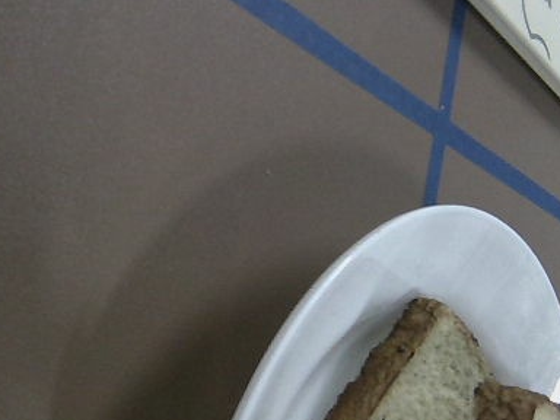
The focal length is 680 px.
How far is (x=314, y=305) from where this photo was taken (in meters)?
0.163

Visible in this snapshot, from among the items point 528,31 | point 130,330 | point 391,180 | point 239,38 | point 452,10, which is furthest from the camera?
point 528,31

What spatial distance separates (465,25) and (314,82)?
0.104 meters

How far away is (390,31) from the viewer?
0.248 m

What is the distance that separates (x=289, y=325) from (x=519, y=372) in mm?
153

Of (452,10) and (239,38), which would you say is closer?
(239,38)

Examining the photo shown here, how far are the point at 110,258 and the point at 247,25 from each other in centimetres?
7.9

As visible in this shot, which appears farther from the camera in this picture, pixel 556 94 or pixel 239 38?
pixel 556 94

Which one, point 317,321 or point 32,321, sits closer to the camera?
point 32,321

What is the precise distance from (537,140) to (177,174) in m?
0.231

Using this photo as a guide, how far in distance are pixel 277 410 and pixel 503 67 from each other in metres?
0.213

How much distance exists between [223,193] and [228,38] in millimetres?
43

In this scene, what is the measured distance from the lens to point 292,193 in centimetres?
21.1

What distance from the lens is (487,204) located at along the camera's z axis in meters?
0.310

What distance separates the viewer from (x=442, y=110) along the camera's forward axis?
27.8 cm

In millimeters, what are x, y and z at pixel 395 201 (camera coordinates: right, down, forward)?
(43, -3, 254)

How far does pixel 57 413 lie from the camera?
0.499 ft

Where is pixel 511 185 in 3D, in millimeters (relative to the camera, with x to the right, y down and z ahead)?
(109, -11, 327)

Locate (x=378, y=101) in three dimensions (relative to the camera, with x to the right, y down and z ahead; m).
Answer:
(0.035, -0.038, 0.244)

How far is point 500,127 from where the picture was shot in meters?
0.316

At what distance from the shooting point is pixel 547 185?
358 mm

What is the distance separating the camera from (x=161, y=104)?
17.2cm

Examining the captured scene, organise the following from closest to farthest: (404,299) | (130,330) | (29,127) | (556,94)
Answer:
(29,127)
(130,330)
(404,299)
(556,94)
